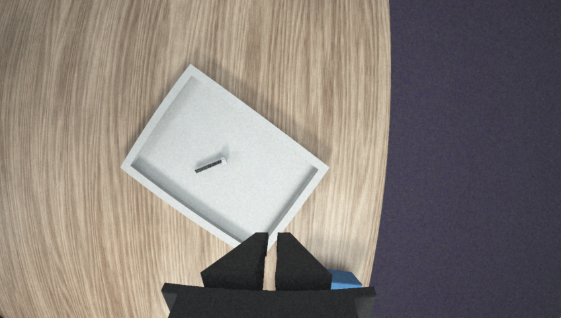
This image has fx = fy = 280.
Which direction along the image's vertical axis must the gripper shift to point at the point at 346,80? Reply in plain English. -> Move up in the image.
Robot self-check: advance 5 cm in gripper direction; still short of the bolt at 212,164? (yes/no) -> Yes.
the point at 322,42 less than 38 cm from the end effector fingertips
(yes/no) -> Yes.
